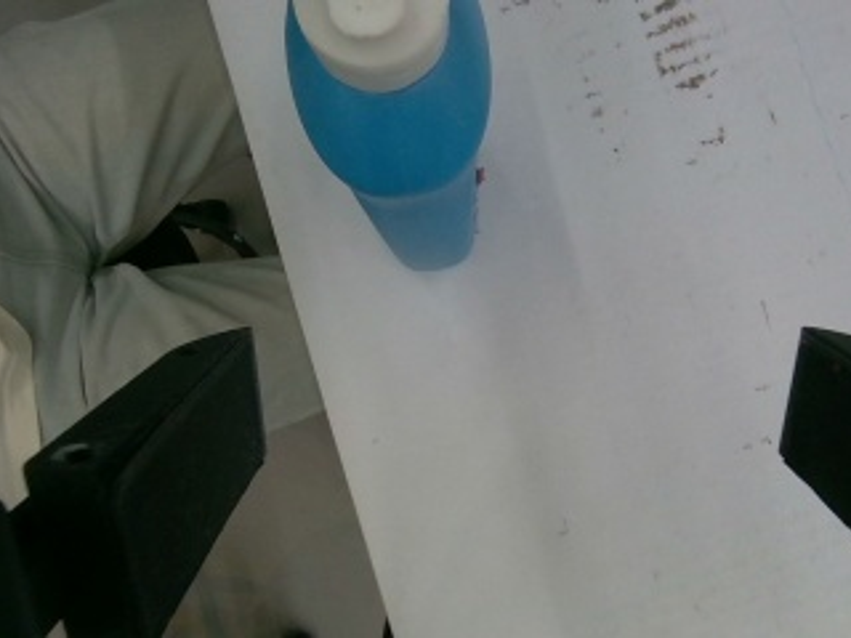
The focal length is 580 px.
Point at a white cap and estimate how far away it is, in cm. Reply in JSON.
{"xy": [376, 38], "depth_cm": 11.4}
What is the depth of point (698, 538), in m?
0.305
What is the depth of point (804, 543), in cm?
30.6
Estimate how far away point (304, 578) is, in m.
0.936
